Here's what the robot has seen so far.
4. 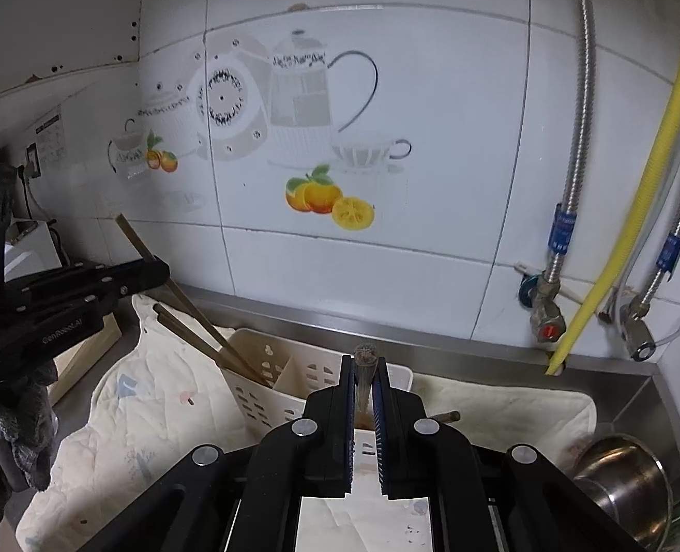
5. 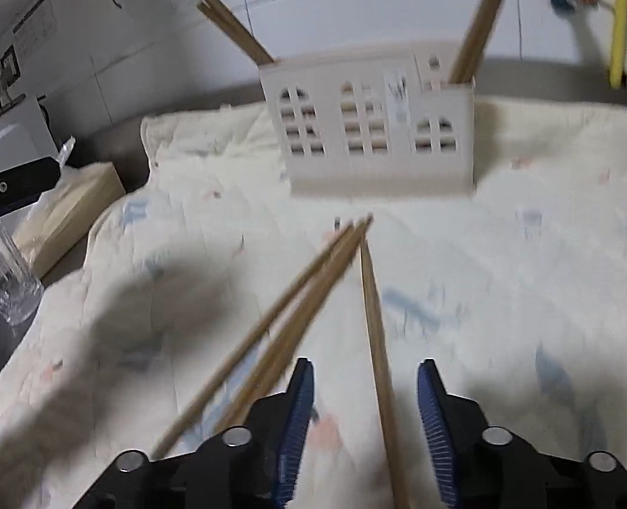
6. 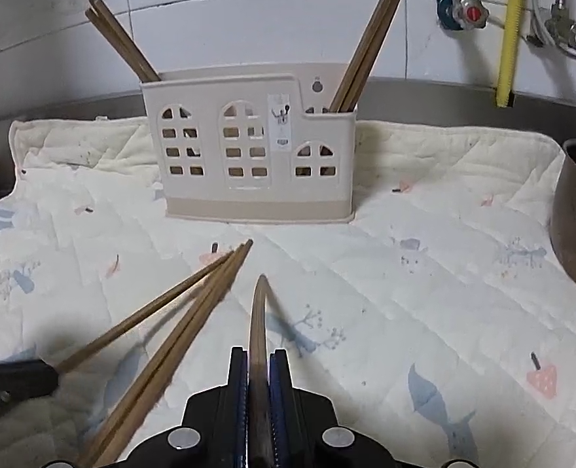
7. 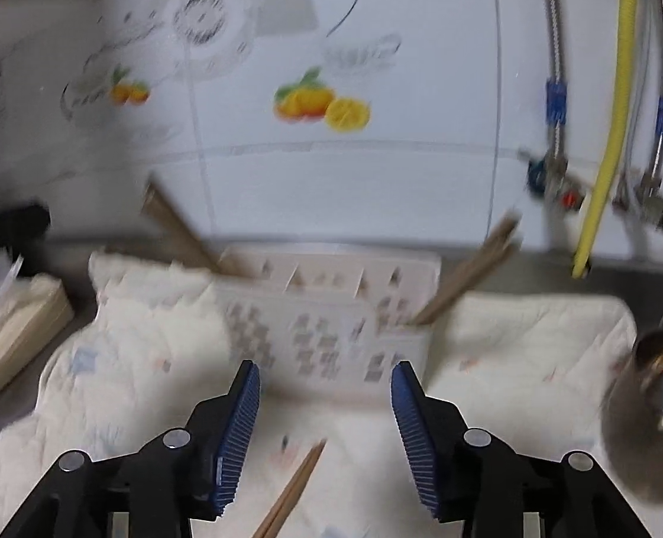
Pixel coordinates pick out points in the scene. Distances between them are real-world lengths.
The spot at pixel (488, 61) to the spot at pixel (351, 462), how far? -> approximately 400 mm
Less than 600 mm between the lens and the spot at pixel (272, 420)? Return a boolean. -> true
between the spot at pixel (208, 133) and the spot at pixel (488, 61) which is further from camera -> the spot at pixel (208, 133)
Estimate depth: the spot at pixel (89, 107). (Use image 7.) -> approximately 382 mm
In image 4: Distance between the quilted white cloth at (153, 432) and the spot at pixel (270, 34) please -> approximately 516 mm
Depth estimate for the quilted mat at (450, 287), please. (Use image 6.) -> approximately 297 mm
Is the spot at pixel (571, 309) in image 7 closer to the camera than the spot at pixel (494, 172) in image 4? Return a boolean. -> false
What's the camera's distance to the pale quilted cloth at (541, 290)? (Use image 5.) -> approximately 211 mm
